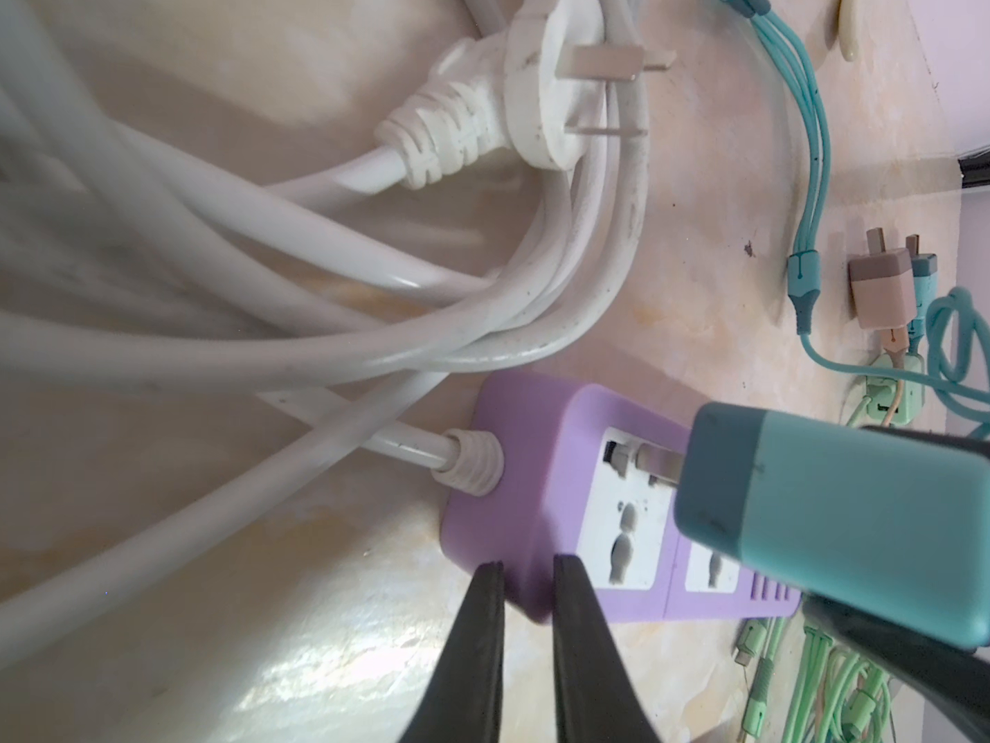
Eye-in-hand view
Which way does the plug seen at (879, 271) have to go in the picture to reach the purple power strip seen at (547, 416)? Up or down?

Down.

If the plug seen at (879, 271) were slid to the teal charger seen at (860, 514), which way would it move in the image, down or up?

Down.

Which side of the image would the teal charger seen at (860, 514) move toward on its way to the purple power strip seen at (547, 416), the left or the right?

Left.

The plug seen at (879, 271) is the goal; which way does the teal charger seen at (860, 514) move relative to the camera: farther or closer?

Farther.

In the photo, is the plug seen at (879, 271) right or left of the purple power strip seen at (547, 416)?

Right.

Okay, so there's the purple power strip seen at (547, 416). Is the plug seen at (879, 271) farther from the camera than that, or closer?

Farther.

